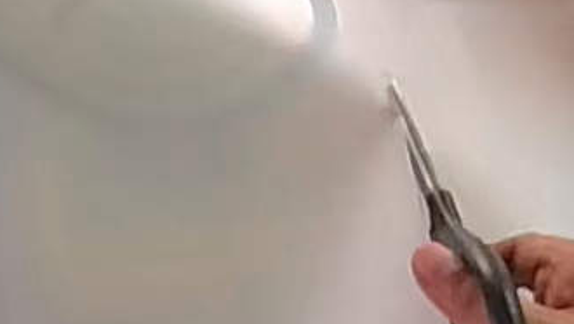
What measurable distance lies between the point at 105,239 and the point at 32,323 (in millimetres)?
47

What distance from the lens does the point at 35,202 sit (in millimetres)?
463

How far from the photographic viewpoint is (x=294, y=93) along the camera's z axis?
0.462m

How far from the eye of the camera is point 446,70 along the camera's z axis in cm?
45.9

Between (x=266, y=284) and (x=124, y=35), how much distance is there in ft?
0.528

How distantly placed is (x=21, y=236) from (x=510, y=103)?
227 millimetres

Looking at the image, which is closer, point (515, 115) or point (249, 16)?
point (515, 115)

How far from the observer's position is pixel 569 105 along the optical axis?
46.0 centimetres

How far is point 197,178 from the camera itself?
1.486ft

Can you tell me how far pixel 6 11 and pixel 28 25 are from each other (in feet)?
0.051

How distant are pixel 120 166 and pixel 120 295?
0.064 metres

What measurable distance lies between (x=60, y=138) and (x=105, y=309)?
0.299 ft

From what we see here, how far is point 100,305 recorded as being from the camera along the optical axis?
1.421 ft

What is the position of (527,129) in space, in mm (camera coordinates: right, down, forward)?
(106, -14, 444)

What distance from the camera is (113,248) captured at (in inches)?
17.54

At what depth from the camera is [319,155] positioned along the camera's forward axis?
1.428 feet

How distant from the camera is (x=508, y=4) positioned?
19.80 inches

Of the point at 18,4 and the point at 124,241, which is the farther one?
the point at 18,4

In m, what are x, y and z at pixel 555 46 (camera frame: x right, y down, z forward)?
(0.130, -0.056, 0.488)

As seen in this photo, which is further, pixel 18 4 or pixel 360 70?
pixel 18 4

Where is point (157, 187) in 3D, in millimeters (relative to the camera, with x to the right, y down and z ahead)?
(-58, 11, 457)
